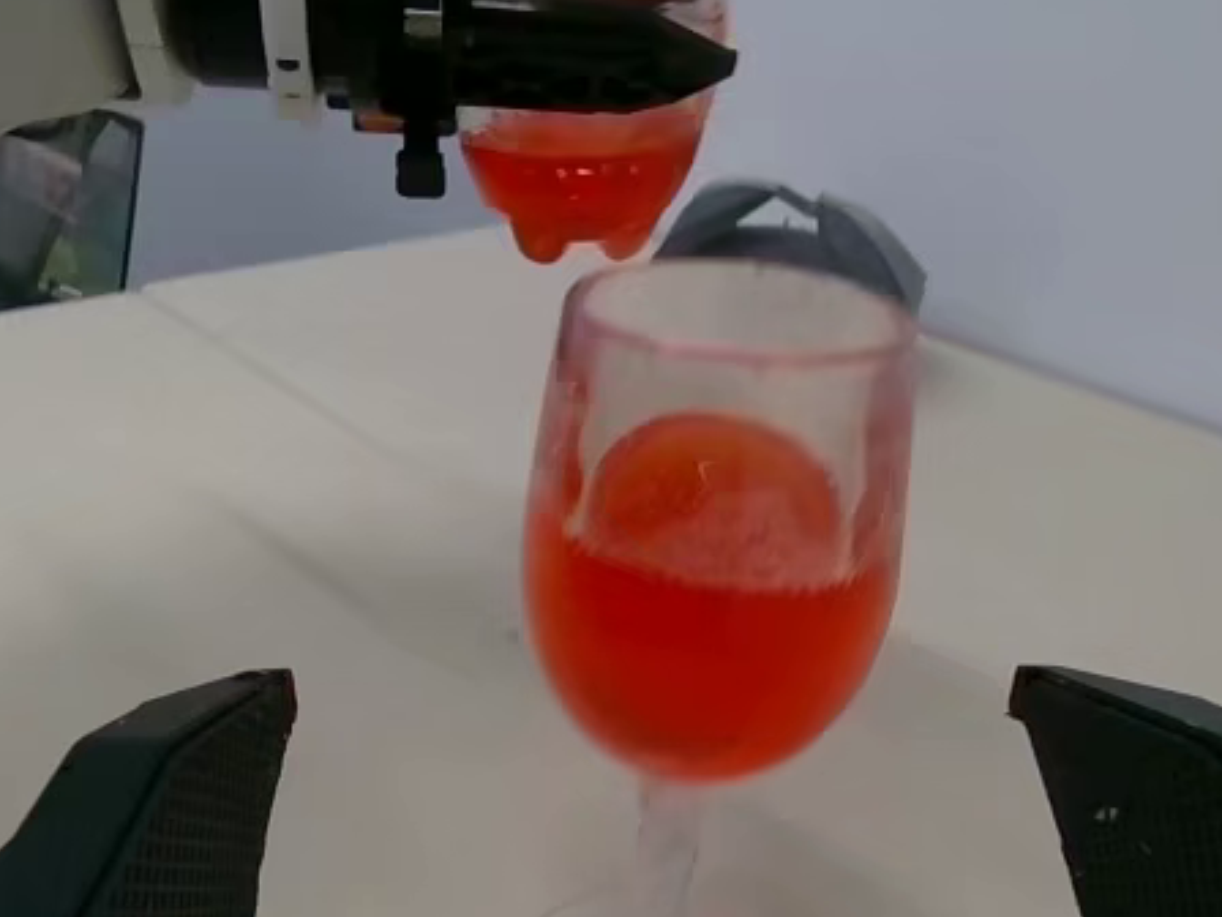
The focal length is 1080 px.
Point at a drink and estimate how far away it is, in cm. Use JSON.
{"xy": [710, 620], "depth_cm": 16.7}
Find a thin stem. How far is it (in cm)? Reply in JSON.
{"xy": [656, 915], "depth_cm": 24.3}
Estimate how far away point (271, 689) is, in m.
0.10
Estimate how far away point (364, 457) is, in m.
0.49
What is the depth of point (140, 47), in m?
0.25
